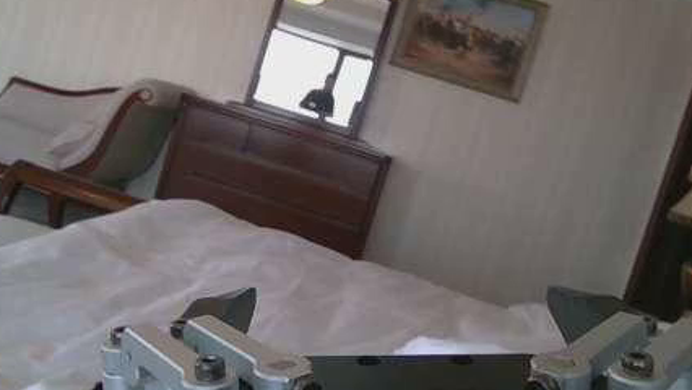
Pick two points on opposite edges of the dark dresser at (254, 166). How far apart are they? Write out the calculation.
Actual span ≈ 111.7 cm
Edge pixels: (171, 141), (376, 204)
Apparent span = sqrt((376 - 171)^2 + (204 - 141)^2) = 214 px
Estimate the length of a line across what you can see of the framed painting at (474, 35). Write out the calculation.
Actual span ≈ 78.1 cm
Edge pixels: (404, 14), (533, 53)
Apparent span = sqrt((533 - 404)^2 + (53 - 14)^2) = 135 px
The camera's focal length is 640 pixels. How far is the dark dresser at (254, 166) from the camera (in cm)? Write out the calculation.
Depth = focal length * actual span / apparent span = 640 * 111.7 / 214 = 334.1 cm
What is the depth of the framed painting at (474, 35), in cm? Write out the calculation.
Depth = focal length * actual span / apparent span = 640 * 78.1 / 135 = 370.3 cm
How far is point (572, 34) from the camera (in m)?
3.706
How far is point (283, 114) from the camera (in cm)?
375.3
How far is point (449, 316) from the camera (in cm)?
152.3
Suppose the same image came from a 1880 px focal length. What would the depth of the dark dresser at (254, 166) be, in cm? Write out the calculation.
Depth = focal length * actual span / apparent span = 1880 * 111.7 / 214 = 981.3 cm
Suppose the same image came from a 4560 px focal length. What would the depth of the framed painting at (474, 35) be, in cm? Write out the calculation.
Depth = focal length * actual span / apparent span = 4560 * 78.1 / 135 = 2638.0 cm
